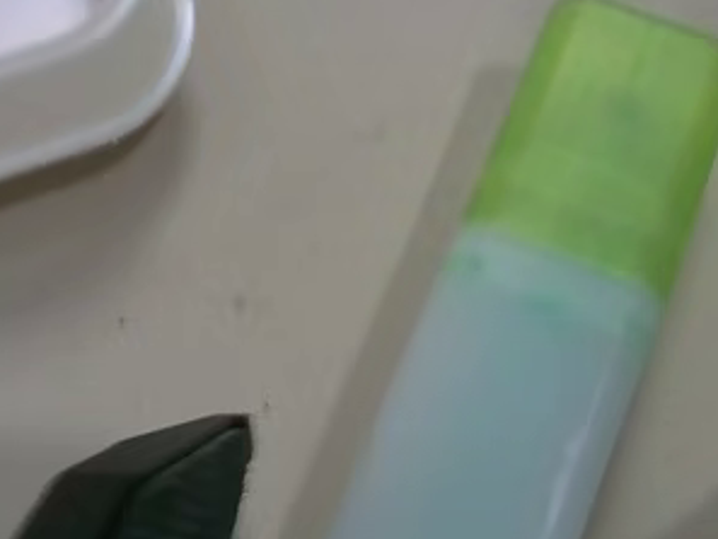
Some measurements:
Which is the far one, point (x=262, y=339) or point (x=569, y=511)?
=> Point (x=262, y=339).
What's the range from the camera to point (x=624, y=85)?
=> About 10.9 centimetres.
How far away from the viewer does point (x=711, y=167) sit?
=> About 12.0 centimetres.
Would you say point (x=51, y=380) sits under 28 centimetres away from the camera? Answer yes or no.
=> Yes.
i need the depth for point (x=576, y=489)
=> About 9.3 centimetres.
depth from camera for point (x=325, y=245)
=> About 12.3 centimetres.
